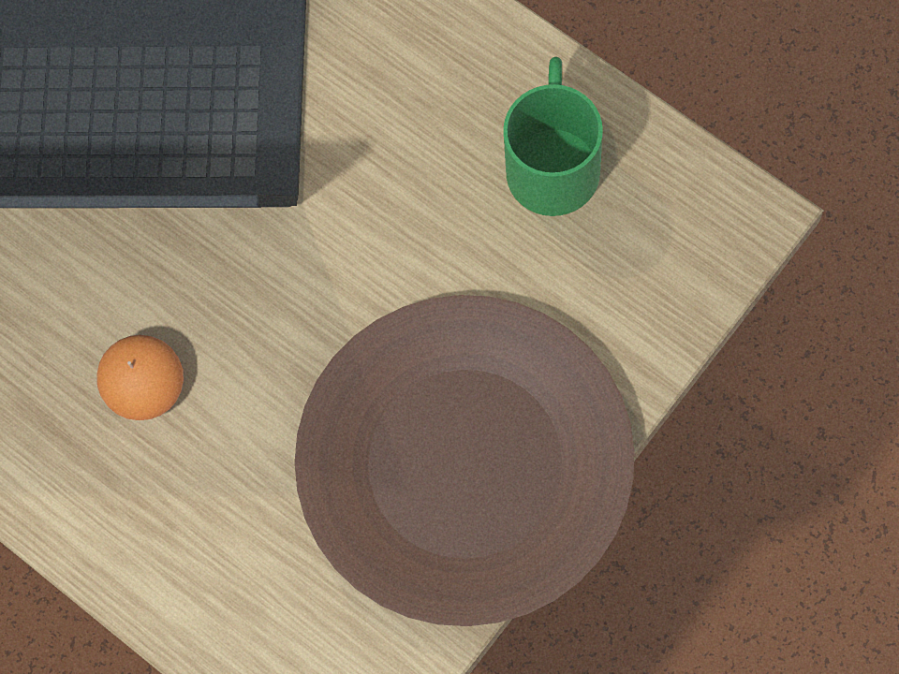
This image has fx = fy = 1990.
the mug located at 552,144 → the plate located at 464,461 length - 0.3 m
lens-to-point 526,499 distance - 1.5 m
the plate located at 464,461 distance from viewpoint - 1.5 m
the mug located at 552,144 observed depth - 1.5 m
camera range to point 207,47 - 1.6 m
